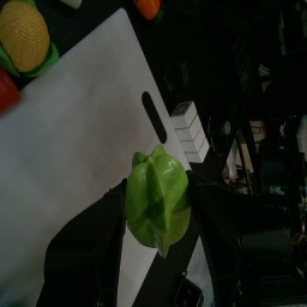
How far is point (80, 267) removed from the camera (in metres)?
0.069

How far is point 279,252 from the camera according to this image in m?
0.072

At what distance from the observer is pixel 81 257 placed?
70 millimetres

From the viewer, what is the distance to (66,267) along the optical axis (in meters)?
0.069

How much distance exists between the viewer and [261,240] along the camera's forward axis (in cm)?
7.2
